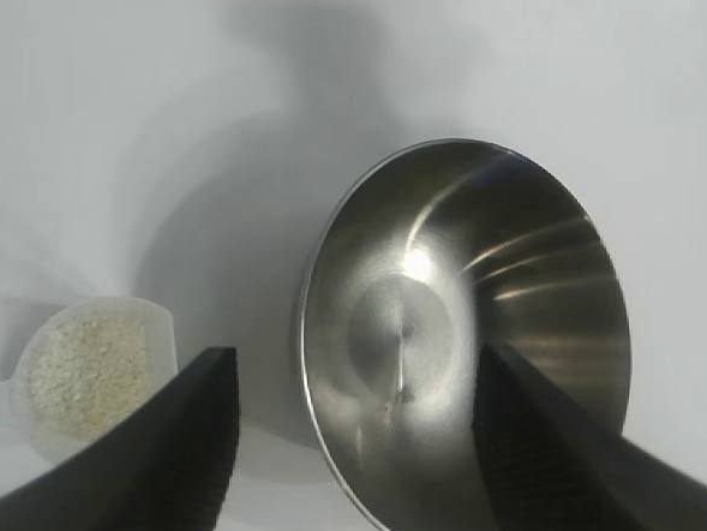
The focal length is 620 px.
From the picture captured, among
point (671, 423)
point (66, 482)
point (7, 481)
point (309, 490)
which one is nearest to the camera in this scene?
point (66, 482)

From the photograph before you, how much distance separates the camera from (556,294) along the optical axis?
387 millimetres

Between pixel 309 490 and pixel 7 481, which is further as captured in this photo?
pixel 309 490

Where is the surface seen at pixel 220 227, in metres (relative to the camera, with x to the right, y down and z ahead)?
(-0.076, -0.022, 0.354)

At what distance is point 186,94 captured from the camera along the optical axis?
35.7 cm

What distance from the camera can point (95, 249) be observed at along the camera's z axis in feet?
1.060

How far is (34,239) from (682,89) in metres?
0.545

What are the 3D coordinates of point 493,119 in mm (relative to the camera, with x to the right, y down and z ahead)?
(105, -109, 458)

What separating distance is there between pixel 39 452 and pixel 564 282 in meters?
0.301

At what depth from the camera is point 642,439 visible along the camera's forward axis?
0.477m

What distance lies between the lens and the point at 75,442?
0.288 m

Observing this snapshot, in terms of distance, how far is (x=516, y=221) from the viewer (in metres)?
0.378

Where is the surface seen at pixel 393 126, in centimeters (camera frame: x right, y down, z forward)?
(2.7, -9.4, 41.7)

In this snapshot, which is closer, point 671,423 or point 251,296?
point 251,296

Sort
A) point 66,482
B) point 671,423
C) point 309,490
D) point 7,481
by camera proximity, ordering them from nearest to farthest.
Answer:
point 66,482 → point 7,481 → point 309,490 → point 671,423

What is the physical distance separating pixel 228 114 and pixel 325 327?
139 millimetres

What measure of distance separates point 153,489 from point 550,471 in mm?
51

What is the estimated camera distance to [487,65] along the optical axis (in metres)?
0.464

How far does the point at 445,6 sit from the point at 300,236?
0.217 m

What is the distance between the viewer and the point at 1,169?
310 millimetres

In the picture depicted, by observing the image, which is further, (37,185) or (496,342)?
(496,342)

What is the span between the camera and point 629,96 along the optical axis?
53.0 cm

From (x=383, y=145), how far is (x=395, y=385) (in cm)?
15.6
